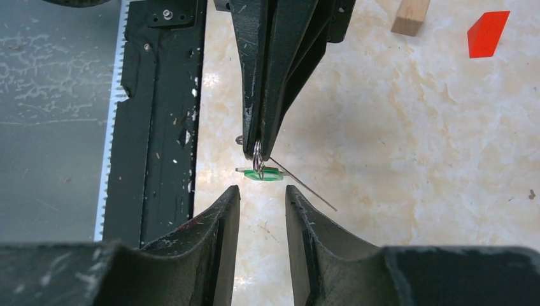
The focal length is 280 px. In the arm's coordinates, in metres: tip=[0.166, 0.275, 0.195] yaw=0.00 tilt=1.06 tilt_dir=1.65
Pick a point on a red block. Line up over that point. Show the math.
Red block: at (488, 34)
Where the gripper would land: (285, 200)
Offset right in the picture ≈ 0.231 m
Offset up in the picture ≈ 0.184 m
Picture right, in the arm's axes = (cos(yaw), sin(yaw)) = (cos(0.00), sin(0.00)) = (1.000, 0.000)
Picture up, in the arm's axes = (-sin(yaw), cos(yaw)) = (0.000, 1.000)
Move = offset right × picture right + offset up × picture up = 0.231 × (1.000, 0.000) + 0.184 × (0.000, 1.000) = (0.231, 0.184) m
New position = tip + move = (0.166, 0.275) + (0.231, 0.184) = (0.397, 0.459) m
Distance to move = √(0.231² + 0.184²) = 0.295 m
Lined up before the move (within 0.02 m)? 0.295 ≥ 0.02, so no
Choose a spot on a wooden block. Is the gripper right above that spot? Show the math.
Wooden block: at (411, 16)
Where the gripper would land: (285, 200)
Offset right in the picture ≈ 0.148 m
Offset up in the picture ≈ 0.207 m
Picture right, in the arm's axes = (cos(yaw), sin(yaw)) = (cos(0.00), sin(0.00)) = (1.000, 0.000)
Picture up, in the arm's axes = (-sin(yaw), cos(yaw)) = (0.000, 1.000)
Move = offset right × picture right + offset up × picture up = 0.148 × (1.000, 0.000) + 0.207 × (0.000, 1.000) = (0.148, 0.207) m
New position = tip + move = (0.166, 0.275) + (0.148, 0.207) = (0.314, 0.482) m
Distance to move = √(0.148² + 0.207²) = 0.254 m
Lined up (within 0.02 m)? 0.254 ≥ 0.02, so no
